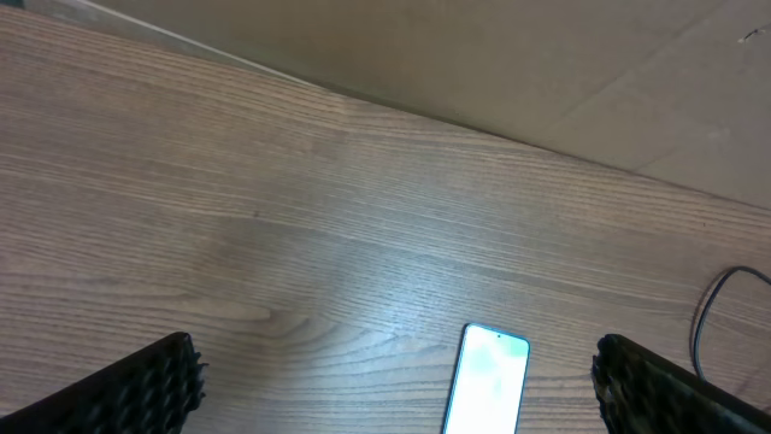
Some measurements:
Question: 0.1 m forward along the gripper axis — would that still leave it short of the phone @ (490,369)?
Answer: yes

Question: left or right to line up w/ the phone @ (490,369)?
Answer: right

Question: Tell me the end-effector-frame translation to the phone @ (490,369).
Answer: 0.110 m right; 0.252 m down; 0.228 m forward

